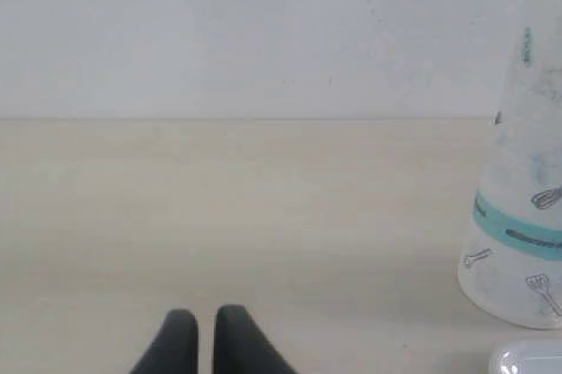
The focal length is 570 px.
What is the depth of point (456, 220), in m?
0.49
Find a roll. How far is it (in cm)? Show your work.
Pixel: (534, 191)
Endpoints: (519, 29), (519, 325)
Span in pixels = 325 - 29 = 296 px
Real span ~ 18.6 cm
Distance from the camera = focal length * real span / span in pixels = 570 * 18.6 / 296 = 35.8 cm
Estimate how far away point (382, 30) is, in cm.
61.8
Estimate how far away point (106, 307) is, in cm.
40.4
